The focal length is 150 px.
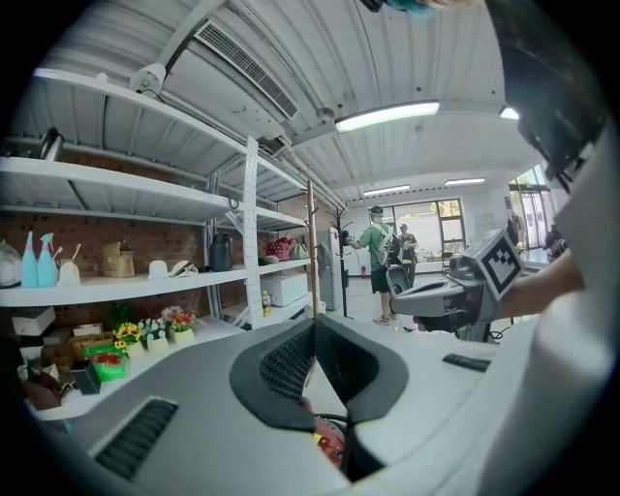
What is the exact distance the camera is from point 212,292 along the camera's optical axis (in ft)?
3.693

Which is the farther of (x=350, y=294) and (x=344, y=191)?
(x=344, y=191)

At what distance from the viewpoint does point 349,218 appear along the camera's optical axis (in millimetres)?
5353

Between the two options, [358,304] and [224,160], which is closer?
[224,160]

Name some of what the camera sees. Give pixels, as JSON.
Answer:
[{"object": "red vacuum", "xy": [329, 446]}]

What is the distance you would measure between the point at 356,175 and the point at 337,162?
648 millimetres

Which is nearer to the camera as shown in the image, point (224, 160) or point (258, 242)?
point (224, 160)

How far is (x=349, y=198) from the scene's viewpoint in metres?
5.021

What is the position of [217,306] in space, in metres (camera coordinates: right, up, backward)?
(-0.878, -0.527, -1.139)

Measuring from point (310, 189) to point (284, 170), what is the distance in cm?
138.4

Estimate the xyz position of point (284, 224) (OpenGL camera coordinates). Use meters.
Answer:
(-0.337, 0.281, -1.631)

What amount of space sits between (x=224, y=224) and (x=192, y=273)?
83.4cm

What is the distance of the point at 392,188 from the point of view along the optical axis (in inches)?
131.98

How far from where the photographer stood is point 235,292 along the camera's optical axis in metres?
1.437

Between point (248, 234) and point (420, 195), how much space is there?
5.987 meters

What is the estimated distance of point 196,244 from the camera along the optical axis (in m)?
1.086

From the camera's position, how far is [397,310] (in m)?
0.181

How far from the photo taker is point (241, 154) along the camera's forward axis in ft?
2.901
